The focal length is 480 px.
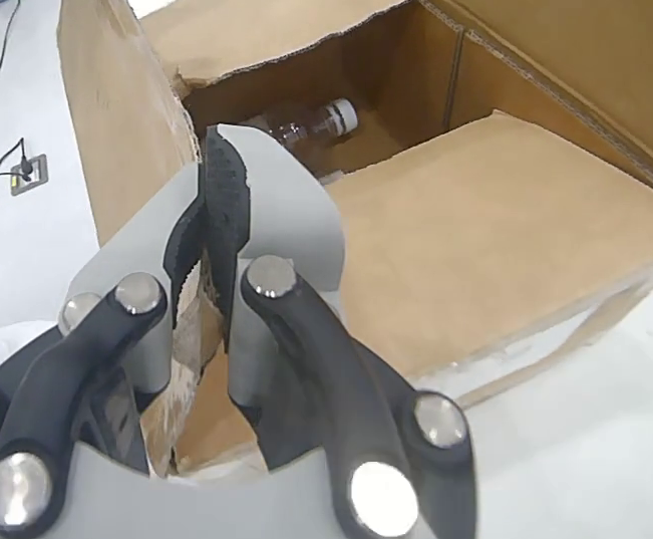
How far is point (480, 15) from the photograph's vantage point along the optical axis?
272mm

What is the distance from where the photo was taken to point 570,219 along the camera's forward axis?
217 millimetres

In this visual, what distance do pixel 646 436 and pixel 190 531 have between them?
13.71 inches

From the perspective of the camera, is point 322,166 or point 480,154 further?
point 322,166

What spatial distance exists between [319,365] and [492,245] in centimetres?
15.4

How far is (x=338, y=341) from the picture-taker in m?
0.08

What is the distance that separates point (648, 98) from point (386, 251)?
0.425 ft

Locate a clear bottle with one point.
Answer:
[314,120]

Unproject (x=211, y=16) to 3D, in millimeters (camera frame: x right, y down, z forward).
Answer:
(-78, -173, 303)

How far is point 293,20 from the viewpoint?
11.51 inches

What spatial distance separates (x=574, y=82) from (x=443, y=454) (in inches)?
8.94

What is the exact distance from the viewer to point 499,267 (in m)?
0.21

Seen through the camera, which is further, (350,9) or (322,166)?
(322,166)

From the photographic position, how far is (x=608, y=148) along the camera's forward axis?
0.768ft

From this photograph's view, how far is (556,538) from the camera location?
0.32 metres

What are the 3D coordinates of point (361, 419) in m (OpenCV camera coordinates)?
(0.004, 0.020, 0.073)

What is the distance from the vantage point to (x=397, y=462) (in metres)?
0.07
